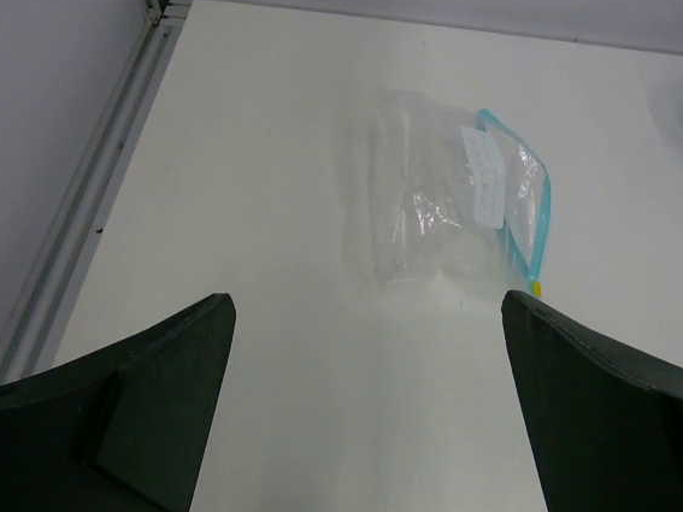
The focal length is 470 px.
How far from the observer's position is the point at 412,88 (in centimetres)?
58.5

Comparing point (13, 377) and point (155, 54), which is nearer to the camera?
point (13, 377)

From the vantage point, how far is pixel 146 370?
9.6 cm

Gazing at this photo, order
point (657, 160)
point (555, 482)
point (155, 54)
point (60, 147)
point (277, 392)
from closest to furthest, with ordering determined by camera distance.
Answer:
point (555, 482) → point (277, 392) → point (60, 147) → point (657, 160) → point (155, 54)

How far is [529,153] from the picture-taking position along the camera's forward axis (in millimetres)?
526

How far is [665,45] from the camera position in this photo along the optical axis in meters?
0.658

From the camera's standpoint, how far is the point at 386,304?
1.441 feet

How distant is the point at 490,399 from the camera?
40.0 cm

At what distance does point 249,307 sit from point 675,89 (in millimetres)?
631

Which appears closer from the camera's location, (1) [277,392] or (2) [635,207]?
(1) [277,392]

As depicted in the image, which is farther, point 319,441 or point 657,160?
point 657,160

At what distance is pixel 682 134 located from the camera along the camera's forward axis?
56.9 cm

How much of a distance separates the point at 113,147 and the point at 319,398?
13.93 inches

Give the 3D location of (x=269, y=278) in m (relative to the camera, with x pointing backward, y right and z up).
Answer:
(-0.447, -0.067, -0.021)

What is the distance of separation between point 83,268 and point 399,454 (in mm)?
331

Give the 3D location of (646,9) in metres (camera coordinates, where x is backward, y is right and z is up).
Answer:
(-0.616, 0.422, 0.342)

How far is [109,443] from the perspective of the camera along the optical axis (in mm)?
83

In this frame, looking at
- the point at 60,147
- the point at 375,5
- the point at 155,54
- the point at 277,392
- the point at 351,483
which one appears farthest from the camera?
the point at 375,5

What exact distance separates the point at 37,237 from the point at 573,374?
506 mm

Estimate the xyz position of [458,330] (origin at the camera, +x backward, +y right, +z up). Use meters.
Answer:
(-0.429, 0.108, -0.068)

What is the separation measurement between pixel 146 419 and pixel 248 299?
1.126 feet

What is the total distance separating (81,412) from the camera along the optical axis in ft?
0.246

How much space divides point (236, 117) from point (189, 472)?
48.4cm
